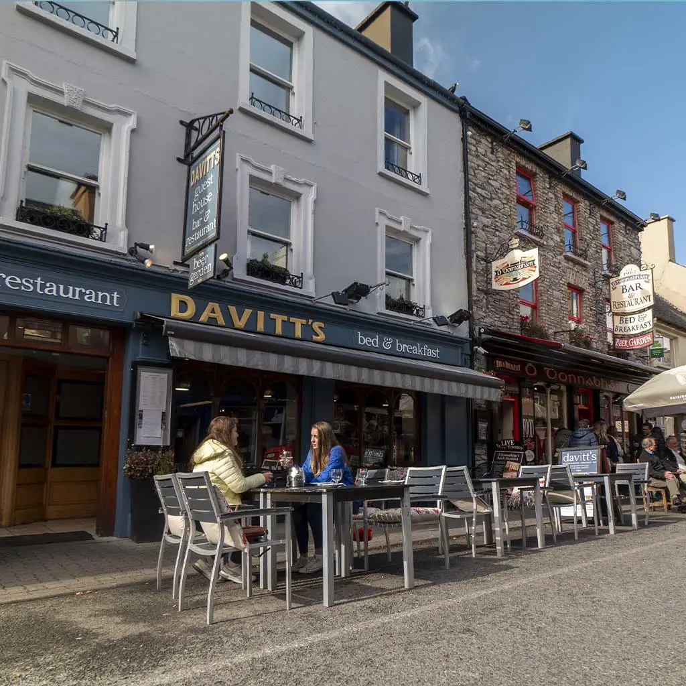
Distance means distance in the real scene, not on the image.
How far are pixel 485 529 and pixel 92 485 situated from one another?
644 centimetres

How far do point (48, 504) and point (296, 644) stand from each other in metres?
7.39

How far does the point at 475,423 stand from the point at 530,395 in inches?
102

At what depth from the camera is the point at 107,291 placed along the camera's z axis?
818 cm

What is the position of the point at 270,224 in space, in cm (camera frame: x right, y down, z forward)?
(-122, -201, 1064)

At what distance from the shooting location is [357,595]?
5211 millimetres

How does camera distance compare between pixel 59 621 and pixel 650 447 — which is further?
pixel 650 447

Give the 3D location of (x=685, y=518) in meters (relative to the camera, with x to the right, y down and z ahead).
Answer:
(5.89, 3.01, 10.84)

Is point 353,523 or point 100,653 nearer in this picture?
point 100,653

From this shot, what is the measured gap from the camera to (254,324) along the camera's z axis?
971 cm

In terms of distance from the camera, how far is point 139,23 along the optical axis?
9141 millimetres

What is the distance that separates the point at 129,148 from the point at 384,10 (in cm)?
815

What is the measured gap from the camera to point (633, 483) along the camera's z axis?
9.30 meters

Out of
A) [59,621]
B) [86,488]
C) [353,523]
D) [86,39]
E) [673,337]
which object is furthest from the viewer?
[673,337]

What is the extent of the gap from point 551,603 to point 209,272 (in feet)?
17.9

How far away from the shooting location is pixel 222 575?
228 inches

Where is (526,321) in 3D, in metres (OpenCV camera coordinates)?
(4.53, -0.54, 15.59)

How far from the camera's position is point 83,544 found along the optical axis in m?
7.66

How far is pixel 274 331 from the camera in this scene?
9922 millimetres

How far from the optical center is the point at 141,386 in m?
8.34

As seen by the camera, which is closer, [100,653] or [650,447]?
[100,653]

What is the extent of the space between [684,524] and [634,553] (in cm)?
336

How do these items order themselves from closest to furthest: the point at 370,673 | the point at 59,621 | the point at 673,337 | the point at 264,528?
the point at 370,673 < the point at 59,621 < the point at 264,528 < the point at 673,337
